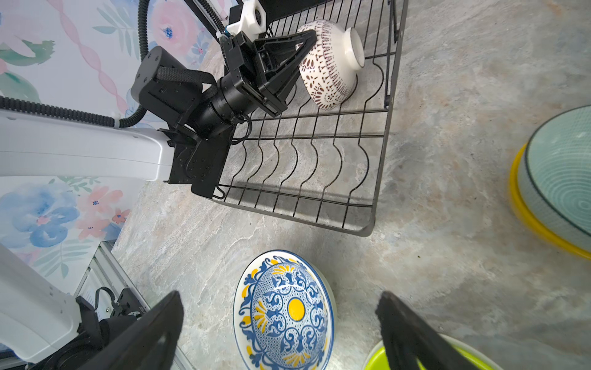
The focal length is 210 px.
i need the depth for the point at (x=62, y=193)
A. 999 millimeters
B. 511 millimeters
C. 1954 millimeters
B.
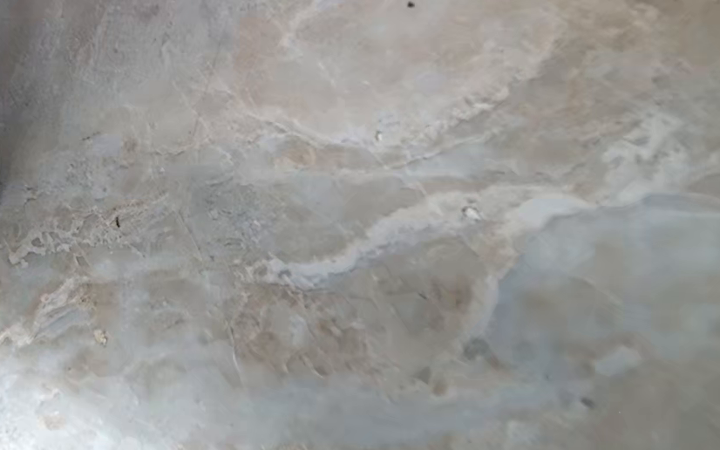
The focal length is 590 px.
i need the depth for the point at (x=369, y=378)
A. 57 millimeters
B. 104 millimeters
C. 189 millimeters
C.
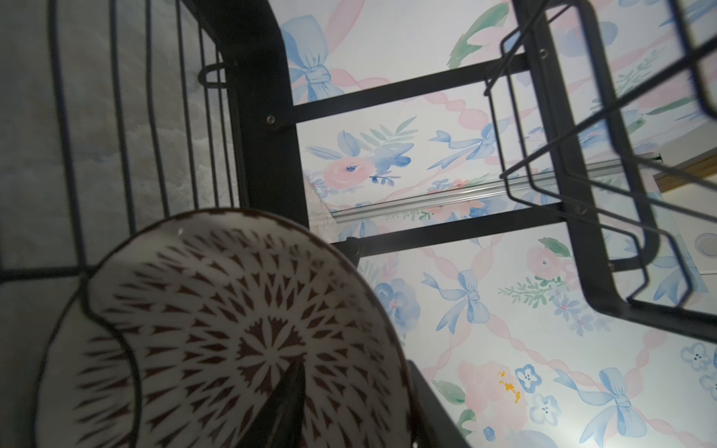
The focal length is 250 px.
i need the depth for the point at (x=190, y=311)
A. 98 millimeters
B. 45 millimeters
A.
